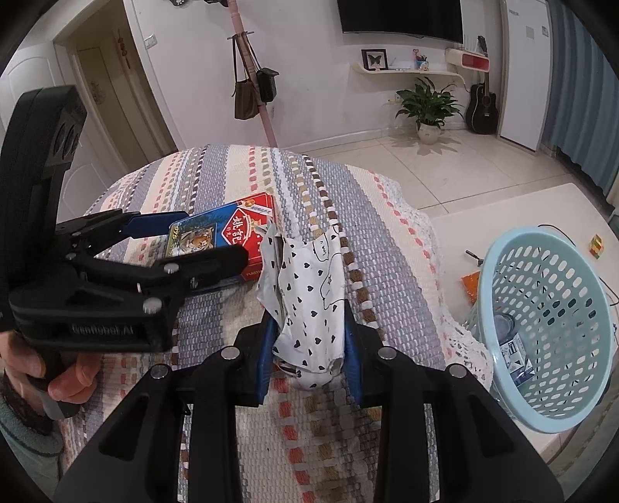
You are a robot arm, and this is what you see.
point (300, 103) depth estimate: 146.2 centimeters
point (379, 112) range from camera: 159.0 centimeters
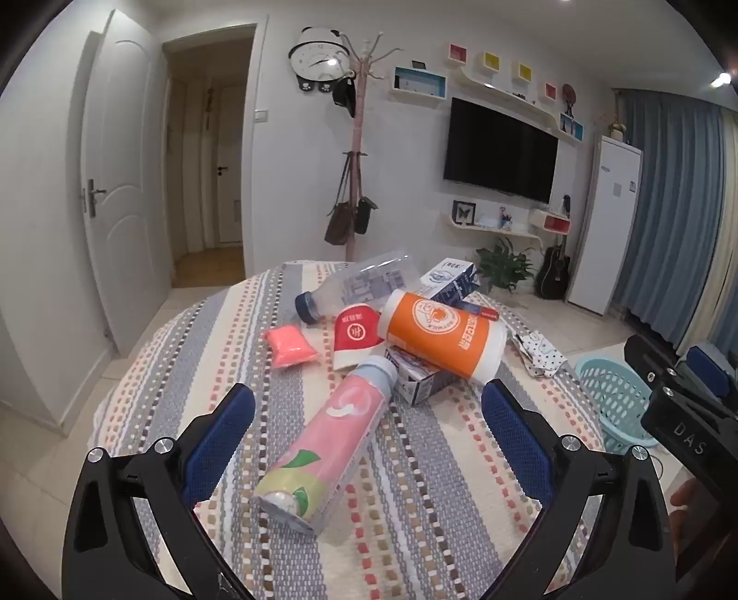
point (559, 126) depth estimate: 164.4 centimeters
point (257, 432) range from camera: 22.0 centimeters
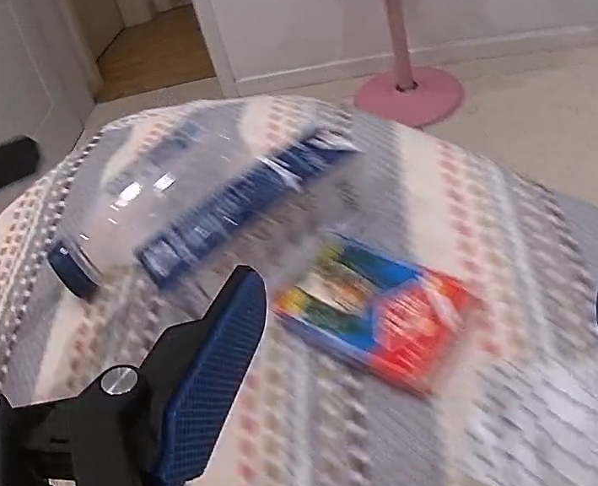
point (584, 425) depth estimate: 18.4 centimeters
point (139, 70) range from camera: 254.4 centimeters
